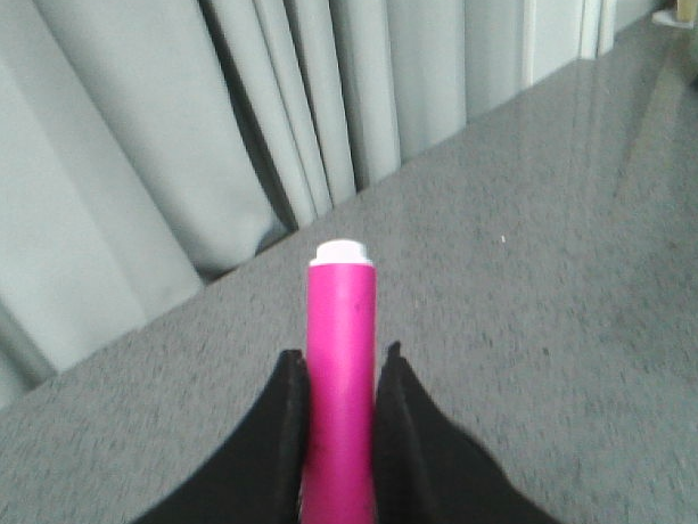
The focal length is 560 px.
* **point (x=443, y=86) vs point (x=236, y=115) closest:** point (x=236, y=115)
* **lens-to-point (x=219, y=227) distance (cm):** 51
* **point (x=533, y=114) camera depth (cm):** 65
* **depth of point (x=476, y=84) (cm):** 67
